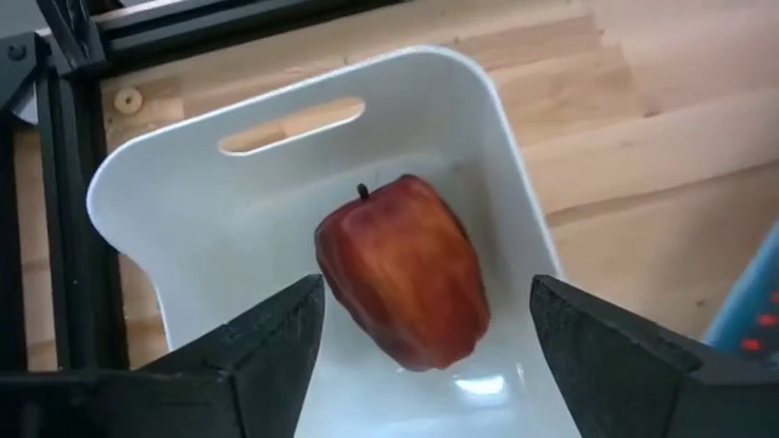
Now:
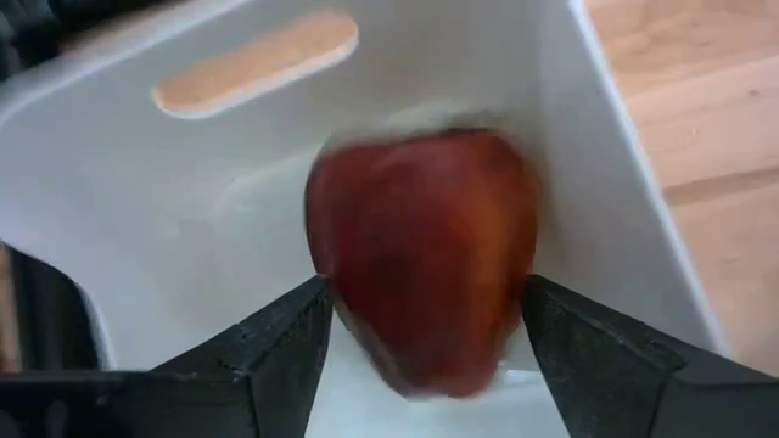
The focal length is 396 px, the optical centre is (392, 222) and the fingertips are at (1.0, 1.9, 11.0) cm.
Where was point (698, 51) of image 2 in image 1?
[588, 113]
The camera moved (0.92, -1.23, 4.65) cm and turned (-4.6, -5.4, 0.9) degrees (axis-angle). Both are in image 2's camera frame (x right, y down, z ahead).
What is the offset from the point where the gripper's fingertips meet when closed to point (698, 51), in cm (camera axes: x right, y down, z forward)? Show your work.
Same point in image 1: (588, 113)
Lens distortion: small
Without the rotation = (588, 113) rotated by (4.6, 5.4, -0.9) degrees = (641, 67)
Disparity in x = 641 - 698 = -57 px
Pixels from centre = 641 - 392 = 249 px
Depth = (focal length * move right - pixels from centre * move ahead) / disparity = (396 * 0.92 - 249 * 4.65) / (-57) = (364.32 - 1157.85) / (-57) = -793.53 / (-57) = 13.9 cm
Right of the camera: about 10.9 cm
Down from the camera: about -6.1 cm
Offset = (right, down, depth) - fingertips = (10.9, -6.1, 13.9) - (1.0, 1.9, 11.0) = (9.9, -8.0, 2.9) cm
Would the fingertips close on that exact spot? no
